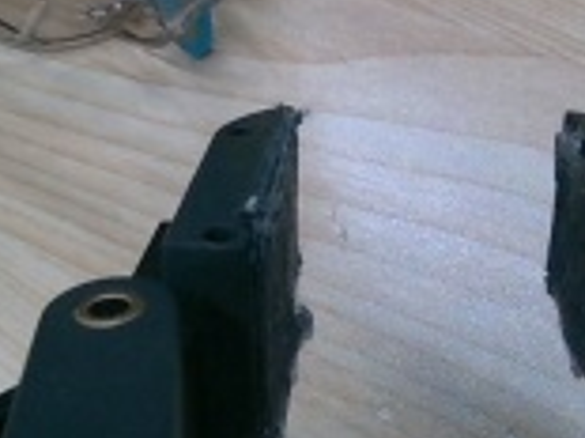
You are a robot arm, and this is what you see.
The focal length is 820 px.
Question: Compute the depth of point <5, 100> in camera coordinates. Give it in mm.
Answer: 190 mm, roughly.

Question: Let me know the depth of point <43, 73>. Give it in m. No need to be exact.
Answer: I'd estimate 0.19 m.

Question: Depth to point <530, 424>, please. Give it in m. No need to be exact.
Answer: Looks like 0.13 m.

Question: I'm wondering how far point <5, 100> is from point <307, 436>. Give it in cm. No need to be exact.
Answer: Approximately 11 cm.

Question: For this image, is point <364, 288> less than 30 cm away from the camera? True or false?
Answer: True

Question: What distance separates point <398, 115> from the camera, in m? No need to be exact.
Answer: Point <398, 115> sits about 0.16 m away.

